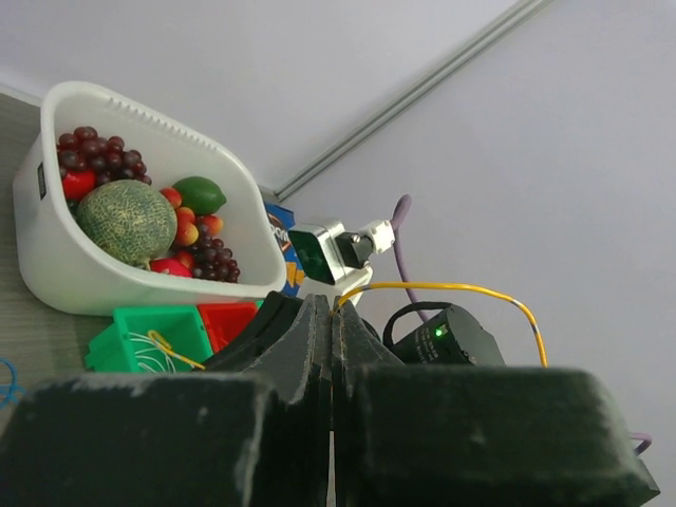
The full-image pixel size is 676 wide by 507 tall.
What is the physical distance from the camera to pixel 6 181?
1.697 feet

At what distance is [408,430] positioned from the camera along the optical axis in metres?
0.03

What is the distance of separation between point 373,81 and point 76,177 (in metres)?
0.64

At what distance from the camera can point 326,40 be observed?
30.35 inches

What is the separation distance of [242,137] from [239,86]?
144 millimetres

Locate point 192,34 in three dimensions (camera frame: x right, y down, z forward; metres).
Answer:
(-0.233, -0.353, 0.655)

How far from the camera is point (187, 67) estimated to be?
2.303 feet

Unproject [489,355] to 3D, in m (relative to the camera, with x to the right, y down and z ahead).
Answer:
(0.101, 0.067, 0.279)

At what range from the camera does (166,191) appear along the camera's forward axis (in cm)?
64.6

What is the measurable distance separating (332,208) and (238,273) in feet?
1.46

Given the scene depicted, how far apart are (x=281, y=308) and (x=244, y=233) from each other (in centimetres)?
46.4

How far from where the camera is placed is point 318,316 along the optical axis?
0.12 meters

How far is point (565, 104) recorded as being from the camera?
828mm

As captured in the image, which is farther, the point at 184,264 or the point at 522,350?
the point at 522,350

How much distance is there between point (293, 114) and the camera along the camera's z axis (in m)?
0.91

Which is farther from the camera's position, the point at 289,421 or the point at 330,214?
the point at 330,214

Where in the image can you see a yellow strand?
(465, 288)

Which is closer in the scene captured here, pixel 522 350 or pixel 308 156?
pixel 522 350
